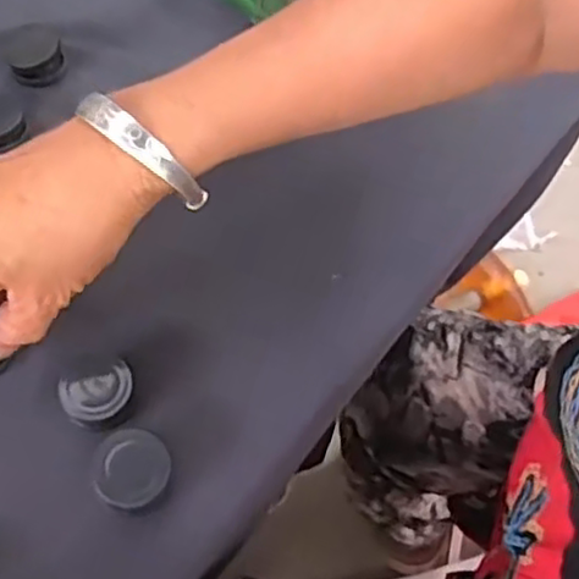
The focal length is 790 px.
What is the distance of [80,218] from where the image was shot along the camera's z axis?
11.78 inches

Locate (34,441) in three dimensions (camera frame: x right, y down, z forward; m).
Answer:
(-0.115, 0.068, 0.351)

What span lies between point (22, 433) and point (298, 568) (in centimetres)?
48.9

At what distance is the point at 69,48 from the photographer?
18.75 inches

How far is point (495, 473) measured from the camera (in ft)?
1.646

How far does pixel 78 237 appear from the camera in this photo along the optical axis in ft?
0.987

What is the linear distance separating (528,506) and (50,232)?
0.271 metres

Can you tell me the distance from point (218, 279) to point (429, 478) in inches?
8.91

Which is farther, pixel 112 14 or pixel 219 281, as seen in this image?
pixel 112 14

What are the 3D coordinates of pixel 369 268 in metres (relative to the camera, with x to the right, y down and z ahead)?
(0.042, -0.011, 0.419)

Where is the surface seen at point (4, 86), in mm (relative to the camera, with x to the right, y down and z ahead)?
(-163, -116, 439)

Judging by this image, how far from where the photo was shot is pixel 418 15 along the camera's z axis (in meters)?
0.320

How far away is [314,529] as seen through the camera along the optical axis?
0.785m

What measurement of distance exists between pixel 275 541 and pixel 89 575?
0.465 m

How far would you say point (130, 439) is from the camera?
0.342 metres

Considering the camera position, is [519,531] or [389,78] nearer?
[389,78]

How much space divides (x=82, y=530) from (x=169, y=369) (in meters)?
0.080

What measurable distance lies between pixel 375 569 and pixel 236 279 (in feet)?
1.655

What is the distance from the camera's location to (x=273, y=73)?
0.317 meters

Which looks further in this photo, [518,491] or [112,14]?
[112,14]

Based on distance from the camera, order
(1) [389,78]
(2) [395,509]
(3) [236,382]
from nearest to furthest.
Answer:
(1) [389,78], (3) [236,382], (2) [395,509]

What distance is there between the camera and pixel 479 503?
0.541m

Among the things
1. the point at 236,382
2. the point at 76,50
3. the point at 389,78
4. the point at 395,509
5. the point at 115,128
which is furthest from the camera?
the point at 395,509
